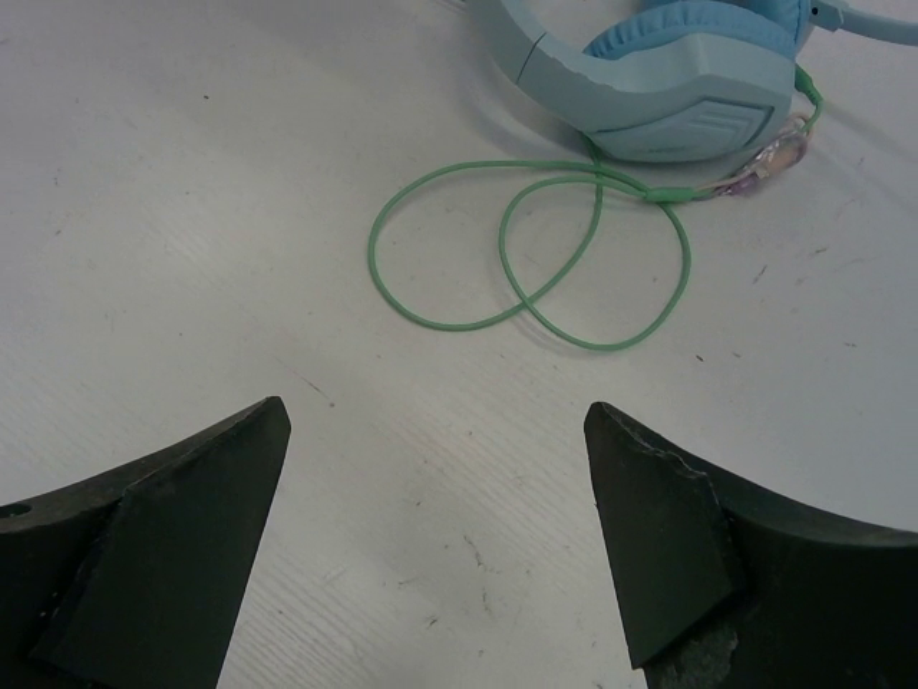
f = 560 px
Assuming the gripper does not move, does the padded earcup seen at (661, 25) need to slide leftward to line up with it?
Yep.

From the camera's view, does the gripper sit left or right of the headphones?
Left.

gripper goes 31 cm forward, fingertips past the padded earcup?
Yep.

